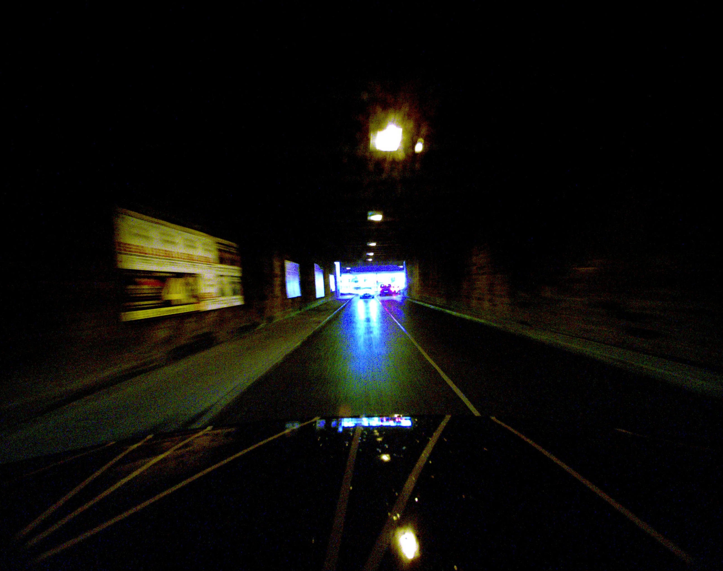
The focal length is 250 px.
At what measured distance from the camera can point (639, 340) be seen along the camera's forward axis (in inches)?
179

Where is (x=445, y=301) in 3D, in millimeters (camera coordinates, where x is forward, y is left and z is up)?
(15789, -5142, -807)

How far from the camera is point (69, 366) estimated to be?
3.17 metres

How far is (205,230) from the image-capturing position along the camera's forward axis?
6133 mm

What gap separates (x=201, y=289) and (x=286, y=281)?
239 inches

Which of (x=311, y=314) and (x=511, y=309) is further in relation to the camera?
(x=311, y=314)

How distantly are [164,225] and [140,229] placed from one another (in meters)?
0.61

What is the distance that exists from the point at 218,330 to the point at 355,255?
1922cm

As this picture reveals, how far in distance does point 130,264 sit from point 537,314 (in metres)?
9.36

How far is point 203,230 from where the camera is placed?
606 centimetres

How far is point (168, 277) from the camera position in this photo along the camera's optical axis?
15.8ft

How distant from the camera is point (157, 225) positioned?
15.4 feet

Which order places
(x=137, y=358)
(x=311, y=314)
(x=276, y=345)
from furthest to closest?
(x=311, y=314)
(x=276, y=345)
(x=137, y=358)

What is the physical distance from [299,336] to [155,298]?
13.1ft

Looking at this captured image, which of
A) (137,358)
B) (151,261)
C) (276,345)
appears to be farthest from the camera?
(276,345)

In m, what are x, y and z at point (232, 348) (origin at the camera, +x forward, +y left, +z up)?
(6.43, 3.31, -1.53)

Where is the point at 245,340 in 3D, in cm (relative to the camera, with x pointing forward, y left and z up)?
(737, 340, -152)

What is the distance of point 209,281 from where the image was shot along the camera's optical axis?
6030 mm

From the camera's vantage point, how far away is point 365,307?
19.2 m

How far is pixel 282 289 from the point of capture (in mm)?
11337

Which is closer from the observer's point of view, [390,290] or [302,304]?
[302,304]

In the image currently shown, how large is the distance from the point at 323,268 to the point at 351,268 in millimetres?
17507

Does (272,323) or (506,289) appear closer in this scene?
(506,289)
